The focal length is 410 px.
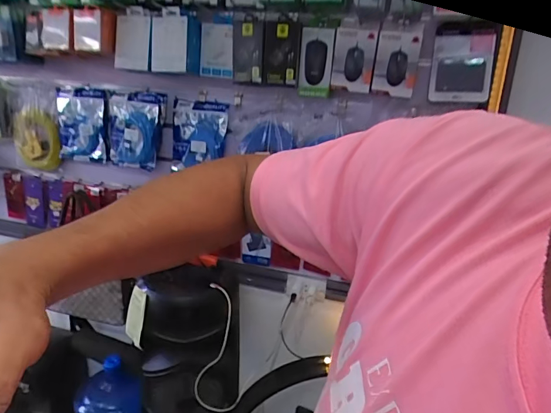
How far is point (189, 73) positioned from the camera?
3.434 feet

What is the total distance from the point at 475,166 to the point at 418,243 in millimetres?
55

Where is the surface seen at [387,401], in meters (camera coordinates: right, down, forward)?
(0.058, 0.102, 0.216)

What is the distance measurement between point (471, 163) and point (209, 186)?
22.1 centimetres

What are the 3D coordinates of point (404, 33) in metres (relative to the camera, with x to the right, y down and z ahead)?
(0.291, -0.388, 0.930)

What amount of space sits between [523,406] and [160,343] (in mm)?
966

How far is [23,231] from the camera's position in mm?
1421

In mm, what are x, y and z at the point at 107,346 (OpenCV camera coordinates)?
(-583, 485, 1436)

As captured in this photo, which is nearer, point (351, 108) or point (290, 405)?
point (351, 108)

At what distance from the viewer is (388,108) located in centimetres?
101.5

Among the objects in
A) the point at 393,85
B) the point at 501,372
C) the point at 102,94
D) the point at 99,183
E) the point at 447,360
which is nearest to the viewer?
the point at 501,372

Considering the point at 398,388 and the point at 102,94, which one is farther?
the point at 102,94

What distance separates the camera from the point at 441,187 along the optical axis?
246 mm

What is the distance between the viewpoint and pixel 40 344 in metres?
0.21

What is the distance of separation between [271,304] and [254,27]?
0.77 m

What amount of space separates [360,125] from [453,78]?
0.796 feet

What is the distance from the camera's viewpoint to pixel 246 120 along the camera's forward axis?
112.3cm

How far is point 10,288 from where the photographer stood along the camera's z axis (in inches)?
8.95

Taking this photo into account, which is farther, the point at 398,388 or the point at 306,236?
the point at 306,236

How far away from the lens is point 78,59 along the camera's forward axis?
104.1cm

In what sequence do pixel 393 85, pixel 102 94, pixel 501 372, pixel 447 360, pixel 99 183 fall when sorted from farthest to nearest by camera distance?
pixel 99 183
pixel 102 94
pixel 393 85
pixel 447 360
pixel 501 372

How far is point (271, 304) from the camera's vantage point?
4.045ft

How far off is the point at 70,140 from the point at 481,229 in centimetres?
123.0
